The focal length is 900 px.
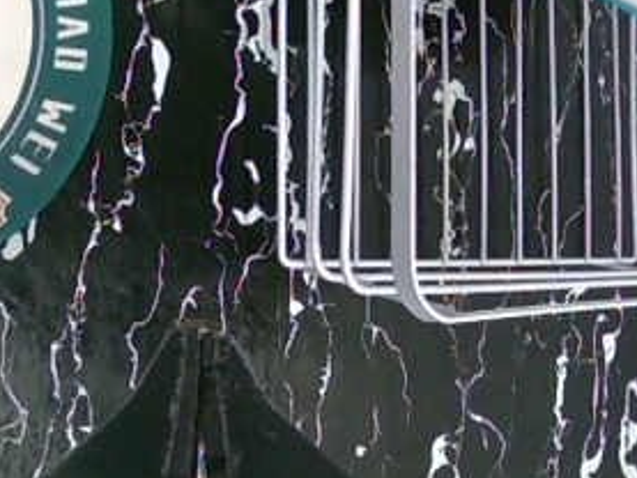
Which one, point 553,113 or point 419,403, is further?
point 553,113

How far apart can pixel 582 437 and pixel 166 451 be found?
510 mm

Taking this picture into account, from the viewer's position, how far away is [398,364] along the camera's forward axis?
466mm

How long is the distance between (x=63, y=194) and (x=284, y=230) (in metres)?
0.110

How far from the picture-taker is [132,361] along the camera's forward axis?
368 mm

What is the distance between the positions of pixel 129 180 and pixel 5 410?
105 mm

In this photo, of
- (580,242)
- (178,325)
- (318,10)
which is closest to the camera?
(178,325)

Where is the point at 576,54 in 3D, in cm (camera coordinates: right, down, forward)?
(15.5, -11.3, 56.5)

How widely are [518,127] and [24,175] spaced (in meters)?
0.306

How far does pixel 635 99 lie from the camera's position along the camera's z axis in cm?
60.2

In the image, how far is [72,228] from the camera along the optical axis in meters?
0.352

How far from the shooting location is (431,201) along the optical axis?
0.481 meters

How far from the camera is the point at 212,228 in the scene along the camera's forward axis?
0.395 meters

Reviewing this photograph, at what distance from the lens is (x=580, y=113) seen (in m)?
0.565

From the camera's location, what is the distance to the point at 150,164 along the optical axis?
0.375 metres

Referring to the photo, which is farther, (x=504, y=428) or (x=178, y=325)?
(x=504, y=428)

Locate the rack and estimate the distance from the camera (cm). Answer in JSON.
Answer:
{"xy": [562, 256], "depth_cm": 55.1}

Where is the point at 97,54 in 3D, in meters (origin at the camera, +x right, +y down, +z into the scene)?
(-0.085, -0.071, 0.337)
